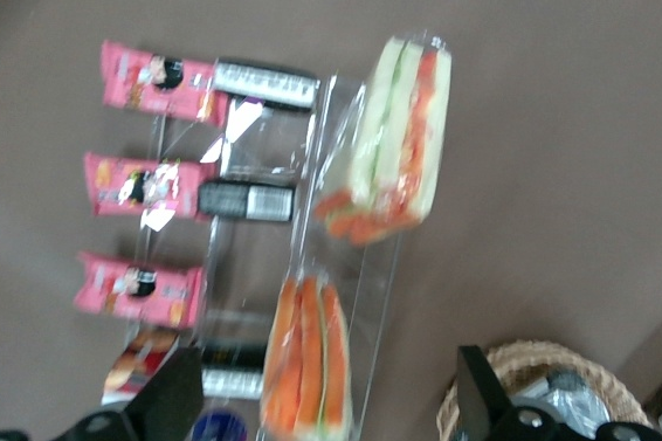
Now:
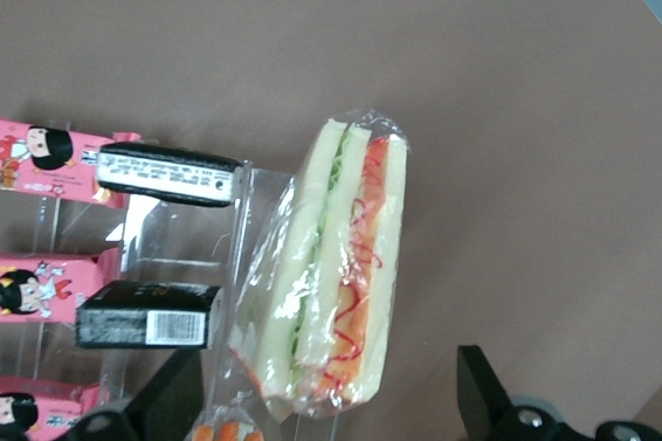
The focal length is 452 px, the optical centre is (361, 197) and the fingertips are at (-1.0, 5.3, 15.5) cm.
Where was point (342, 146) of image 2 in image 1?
[401, 57]
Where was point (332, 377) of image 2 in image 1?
[400, 193]
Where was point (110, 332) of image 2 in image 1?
[222, 203]
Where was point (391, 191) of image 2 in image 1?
[439, 88]
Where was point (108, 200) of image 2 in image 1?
[208, 117]
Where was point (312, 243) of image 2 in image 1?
[383, 114]
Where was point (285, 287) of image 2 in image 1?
[365, 138]
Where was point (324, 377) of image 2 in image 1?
[395, 194]
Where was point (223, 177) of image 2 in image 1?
[308, 83]
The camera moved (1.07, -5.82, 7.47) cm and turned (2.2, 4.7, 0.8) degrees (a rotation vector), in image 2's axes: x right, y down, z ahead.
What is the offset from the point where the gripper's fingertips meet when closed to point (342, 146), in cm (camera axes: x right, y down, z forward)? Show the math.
In image 1: (401, 57)
Lens distortion: small
Without the rotation = (401, 57) rotated by (-2.2, -4.7, -0.8) degrees = (362, 76)
Shift in y = 76 - 146 = -70 px
Pixels from centre = 76 - 197 = -121 px
Depth = (focal length * move down - pixels from centre * move ahead) / shift = (452 * (-5.82) - (-121) * 7.47) / (-70) = (-2630.64 - (-903.87)) / (-70) = -1726.77 / (-70) = 24.7 cm
Right of the camera = (x - centre x) * depth / focal length = (342 - 361) * 24.7 / 452 = -1.0 cm
Down from the camera = (y - centre y) * depth / focal length = (146 - 197) * 24.7 / 452 = -2.8 cm
Offset = (right, down, depth) - fingertips = (-1.0, -2.8, 24.7) - (-1.0, 5.3, 15.5) = (0.0, -8.1, 9.2) cm
Would closing now pinch that exact spot? no
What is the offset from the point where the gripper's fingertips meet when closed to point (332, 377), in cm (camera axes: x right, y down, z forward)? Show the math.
In image 1: (400, 193)
Lens distortion: small
Without the rotation = (400, 193) rotated by (-2.2, -4.7, -0.8) degrees = (363, 210)
Shift in y = 210 - 377 = -167 px
Pixels from centre = 210 - 197 = 13 px
Depth = (focal length * move down - pixels from centre * move ahead) / shift = (452 * (-5.82) - 13 * 7.47) / (-167) = (-2630.64 - 97.11) / (-167) = -2727.75 / (-167) = 16.3 cm
Right of the camera = (x - centre x) * depth / focal length = (332 - 361) * 16.3 / 452 = -1.0 cm
Down from the camera = (y - centre y) * depth / focal length = (377 - 197) * 16.3 / 452 = 6.5 cm
Offset = (right, down, depth) - fingertips = (-1.0, 6.5, 16.3) - (-1.0, 5.3, 15.5) = (0.0, 1.2, 0.8) cm
Would closing now pinch that exact spot? maybe
